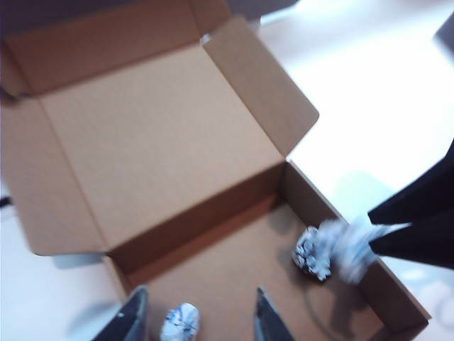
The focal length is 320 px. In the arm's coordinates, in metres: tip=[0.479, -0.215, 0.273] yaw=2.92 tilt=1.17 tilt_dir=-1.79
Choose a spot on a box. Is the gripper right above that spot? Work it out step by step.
Box: pixel (149, 138)
Where the gripper would land: below the picture
Error right in the picture ≈ -0.078 m
Error up in the picture ≈ 0.200 m
Picture right, in the arm's axes = (cos(yaw), sin(yaw)) = (cos(2.92), sin(2.92)) = (-0.976, 0.220)
Picture up, in the arm's axes = (-sin(yaw), cos(yaw)) = (-0.220, -0.976)
Move = error right × picture right + error up × picture up = -0.078 × (-0.976, 0.220) + 0.200 × (-0.220, -0.976) = (0.032, -0.212) m
New position = tip + move = (0.479, -0.215) + (0.032, -0.212) = (0.511, -0.427) m
Distance to move = √(0.032² + (-0.212)²) = 0.214 m
Lined up (within 0.02 m)? 0.214 ≥ 0.02, so no
